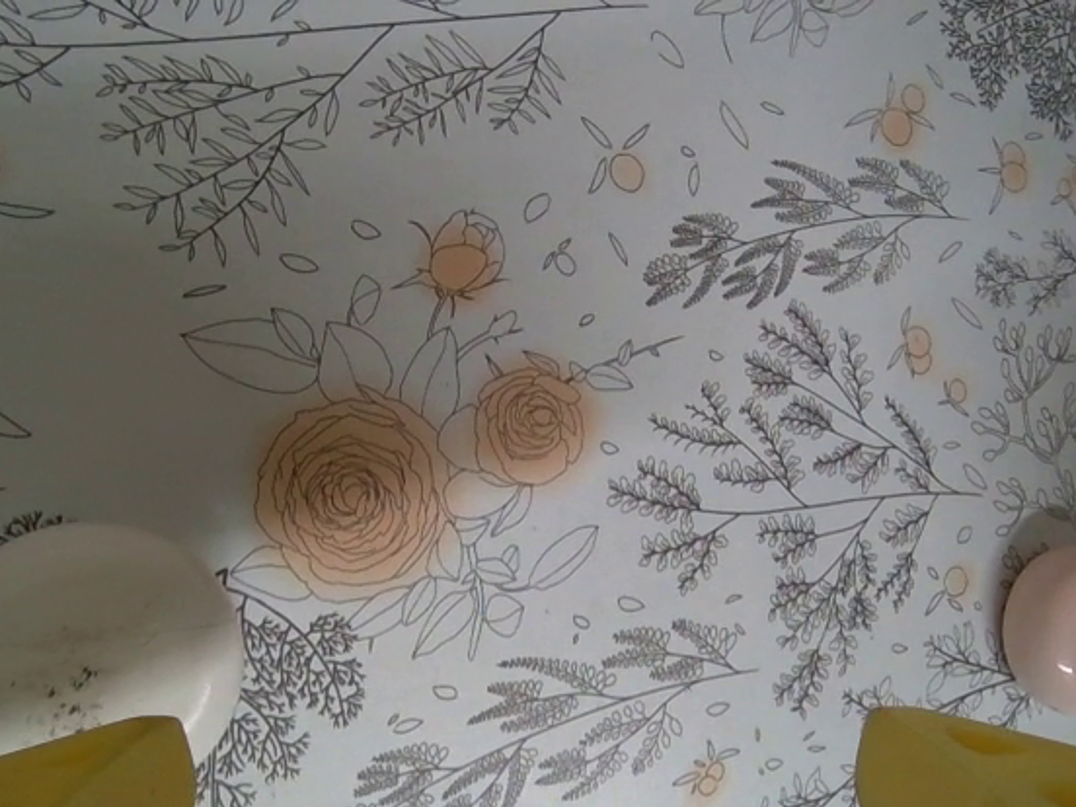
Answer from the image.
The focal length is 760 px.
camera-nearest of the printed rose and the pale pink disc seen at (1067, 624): printed rose
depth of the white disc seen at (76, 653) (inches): 5
